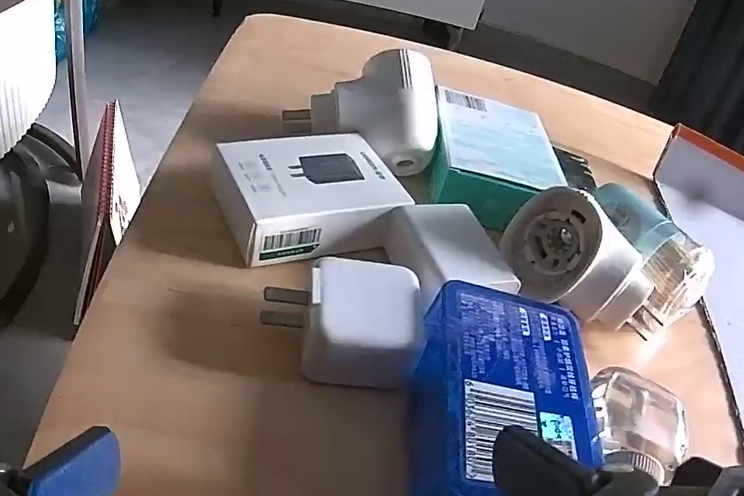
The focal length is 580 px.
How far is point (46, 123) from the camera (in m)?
0.986
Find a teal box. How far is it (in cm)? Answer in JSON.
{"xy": [498, 150], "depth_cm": 29.0}
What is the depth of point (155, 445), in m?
0.183
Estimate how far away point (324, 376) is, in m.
0.207
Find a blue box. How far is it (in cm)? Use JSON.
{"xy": [498, 391], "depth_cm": 18.2}
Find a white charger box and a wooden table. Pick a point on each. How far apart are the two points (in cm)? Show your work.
White charger box: pixel (312, 197), depth ~ 24.2 cm
Wooden table: pixel (234, 469), depth ~ 18.3 cm
Difference in the image plane ~ 10.2 cm
Depth difference = 24.2 - 18.3 = 5.9 cm
Distance = sqrt(difference in the image plane**2 + depth difference**2) = sqrt(10.2**2 + 5.9**2) = 11.8 cm
